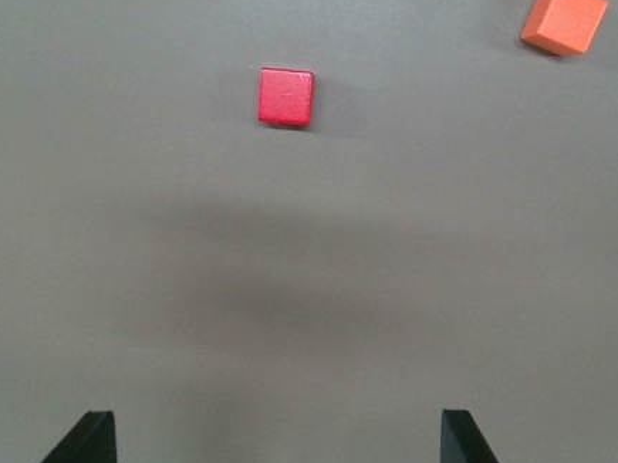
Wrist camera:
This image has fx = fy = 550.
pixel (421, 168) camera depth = 57.0 centimeters.
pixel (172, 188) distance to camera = 58.6 centimeters.
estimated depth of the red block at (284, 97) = 51.2 centimeters.
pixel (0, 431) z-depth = 67.2 centimeters.
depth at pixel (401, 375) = 63.1 centimeters.
